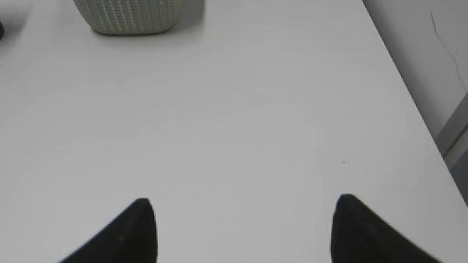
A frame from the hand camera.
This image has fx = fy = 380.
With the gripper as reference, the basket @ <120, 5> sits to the left.
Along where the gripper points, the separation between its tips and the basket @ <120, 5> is 16.3 in.
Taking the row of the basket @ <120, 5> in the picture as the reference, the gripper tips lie below it.
